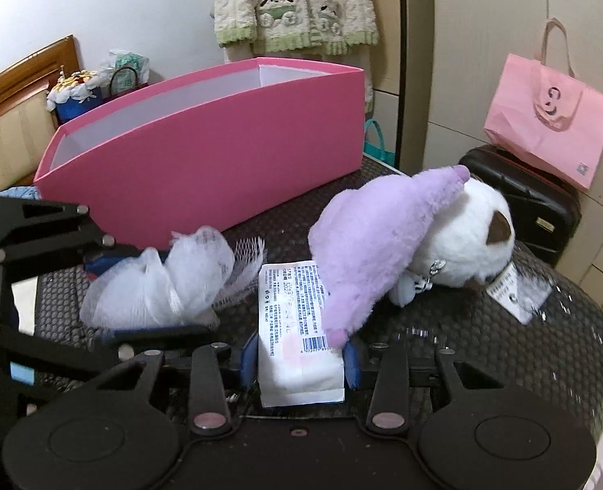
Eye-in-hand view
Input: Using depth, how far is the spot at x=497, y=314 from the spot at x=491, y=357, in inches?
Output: 1.3 in
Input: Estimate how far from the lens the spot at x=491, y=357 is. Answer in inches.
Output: 5.7 in
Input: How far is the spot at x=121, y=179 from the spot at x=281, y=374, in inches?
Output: 5.9 in
